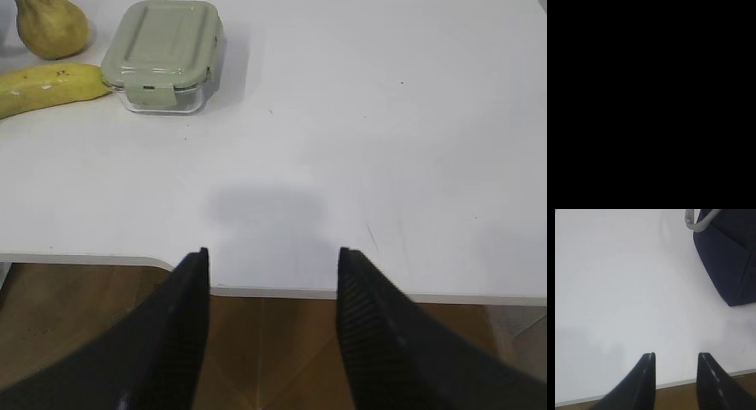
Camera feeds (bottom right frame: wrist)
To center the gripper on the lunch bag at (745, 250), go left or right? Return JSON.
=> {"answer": "right"}
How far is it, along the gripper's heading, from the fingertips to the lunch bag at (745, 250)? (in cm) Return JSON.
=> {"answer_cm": 23.1}
